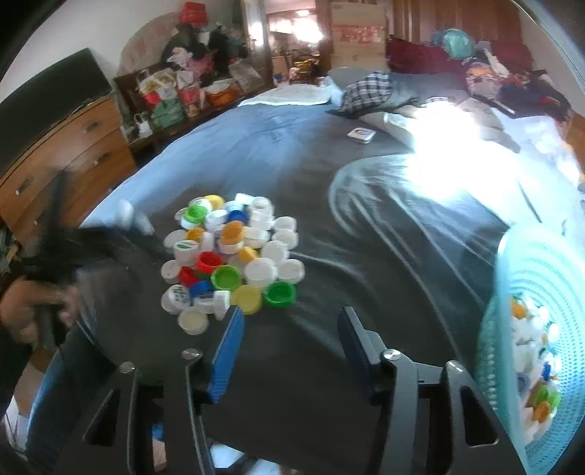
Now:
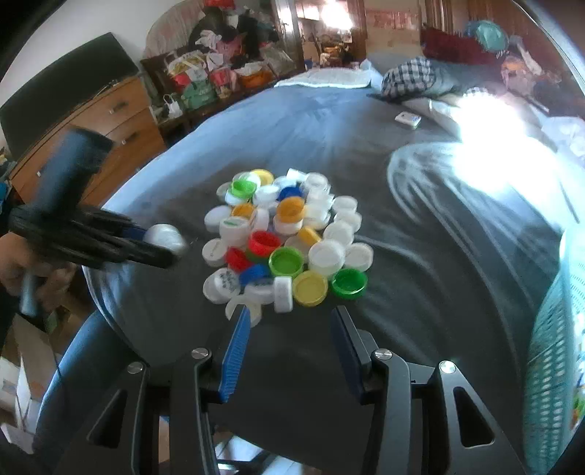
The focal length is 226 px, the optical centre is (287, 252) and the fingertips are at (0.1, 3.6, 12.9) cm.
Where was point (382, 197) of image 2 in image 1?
[321, 215]
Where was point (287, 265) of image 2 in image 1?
[228, 281]
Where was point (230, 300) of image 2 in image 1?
[182, 311]
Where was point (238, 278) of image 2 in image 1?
[188, 293]
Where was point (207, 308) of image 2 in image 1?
[166, 318]
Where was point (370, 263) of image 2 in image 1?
[301, 277]
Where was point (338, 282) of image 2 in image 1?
[270, 294]
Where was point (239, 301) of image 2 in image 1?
[190, 312]
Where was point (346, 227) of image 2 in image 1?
[281, 245]
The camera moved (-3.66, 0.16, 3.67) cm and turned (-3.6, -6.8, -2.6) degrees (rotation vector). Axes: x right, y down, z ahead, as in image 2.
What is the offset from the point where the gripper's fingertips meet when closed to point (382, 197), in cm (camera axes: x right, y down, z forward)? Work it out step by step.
Match in image 1: (321, 215)
Lens distortion: too large to triangulate
Depth by eye ≈ 28.2 cm
Right of the camera ≈ 13.0 cm
Down from the camera ≈ -7.4 cm
From the fingertips = (right, down, depth) - fingertips = (13.0, -7.4, 28.2) - (0.1, 3.6, 12.9) = (12.9, -11.0, 15.3) cm
Would closing now pinch that exact spot? no
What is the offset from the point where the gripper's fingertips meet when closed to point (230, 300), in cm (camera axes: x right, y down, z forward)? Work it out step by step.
Match in image 1: (182, 311)
Lens distortion: too large to triangulate
Depth by eye ≈ 19.4 cm
Right of the camera ≈ -5.1 cm
Down from the camera ≈ 4.3 cm
From the fingertips = (right, down, depth) - fingertips = (-5.1, 4.3, 19.4) - (0.1, 3.6, 12.9) = (-5.2, 0.7, 6.5) cm
Would closing now pinch that exact spot? no
